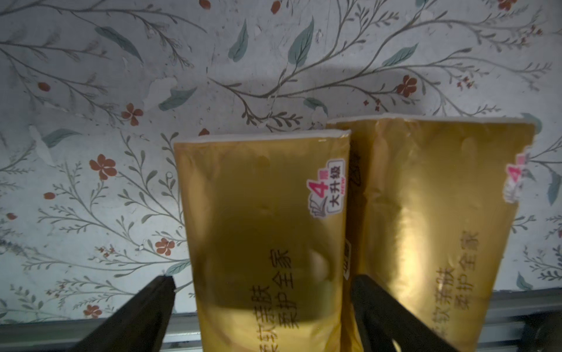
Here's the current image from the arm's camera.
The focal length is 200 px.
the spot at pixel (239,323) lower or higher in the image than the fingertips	lower
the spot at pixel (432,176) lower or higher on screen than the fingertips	higher
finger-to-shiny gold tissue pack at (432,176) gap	9.0 centimetres
